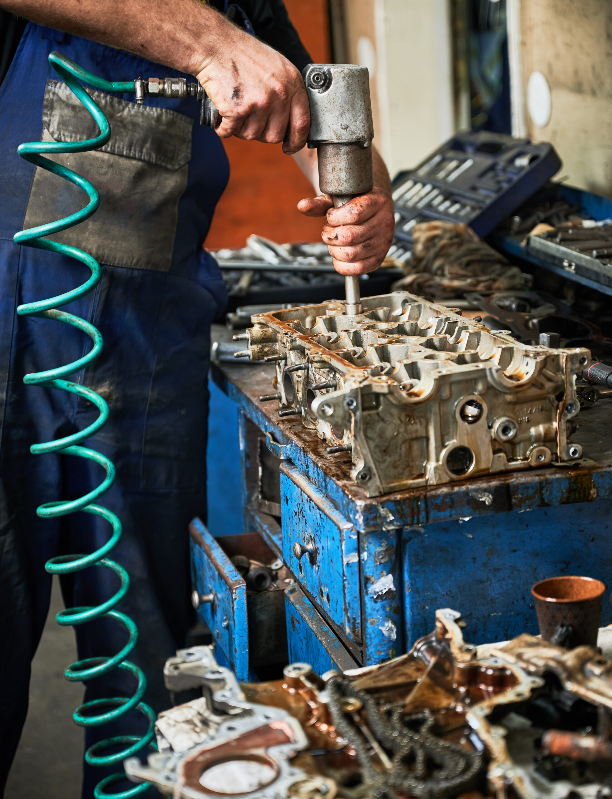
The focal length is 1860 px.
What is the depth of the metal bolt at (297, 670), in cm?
204.2
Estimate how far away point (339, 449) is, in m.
2.232
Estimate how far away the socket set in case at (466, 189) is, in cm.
369.5
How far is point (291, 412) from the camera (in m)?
2.417
